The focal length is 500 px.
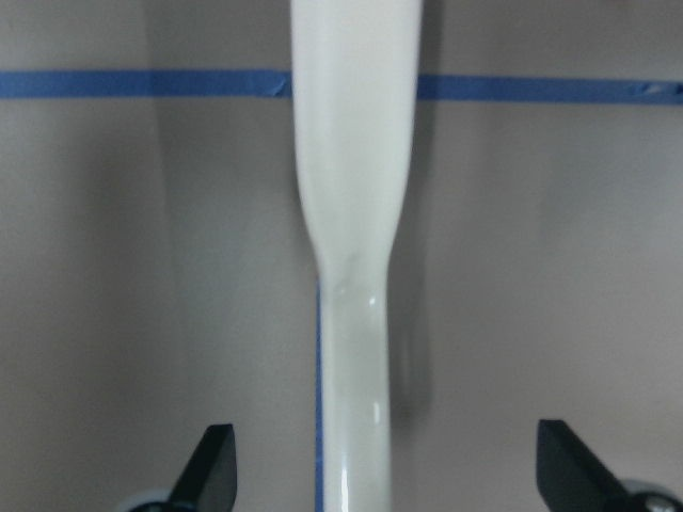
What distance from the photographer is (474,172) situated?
21.9cm

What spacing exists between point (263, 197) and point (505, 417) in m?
0.161

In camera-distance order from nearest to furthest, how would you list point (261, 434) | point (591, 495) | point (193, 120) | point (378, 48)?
point (591, 495)
point (378, 48)
point (193, 120)
point (261, 434)

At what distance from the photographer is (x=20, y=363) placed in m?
0.226

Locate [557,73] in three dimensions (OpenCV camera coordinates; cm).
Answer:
(8.7, -7.7, 21.0)

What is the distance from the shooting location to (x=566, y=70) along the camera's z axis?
0.210m

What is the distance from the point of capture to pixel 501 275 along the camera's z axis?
9.23 inches

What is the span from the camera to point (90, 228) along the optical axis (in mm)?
216

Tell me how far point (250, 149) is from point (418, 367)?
127 millimetres

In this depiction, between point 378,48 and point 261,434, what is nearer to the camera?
point 378,48

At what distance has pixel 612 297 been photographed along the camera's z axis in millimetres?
238

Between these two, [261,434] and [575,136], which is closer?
[575,136]

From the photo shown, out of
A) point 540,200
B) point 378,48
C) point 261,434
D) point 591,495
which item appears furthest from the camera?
point 261,434

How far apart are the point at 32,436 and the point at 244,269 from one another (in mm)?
132

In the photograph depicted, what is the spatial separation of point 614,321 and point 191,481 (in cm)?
20.9

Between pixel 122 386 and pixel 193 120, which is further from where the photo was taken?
pixel 122 386

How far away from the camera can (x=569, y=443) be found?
0.415 feet

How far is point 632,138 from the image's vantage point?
0.716 ft

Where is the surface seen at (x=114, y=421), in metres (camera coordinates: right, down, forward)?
(-0.112, 0.079, 0.238)

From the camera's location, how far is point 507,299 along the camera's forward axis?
236mm

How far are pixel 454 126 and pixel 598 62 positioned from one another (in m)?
0.067

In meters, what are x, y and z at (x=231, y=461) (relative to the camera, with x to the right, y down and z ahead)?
(-0.032, 0.056, 0.135)

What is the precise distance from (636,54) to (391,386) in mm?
183
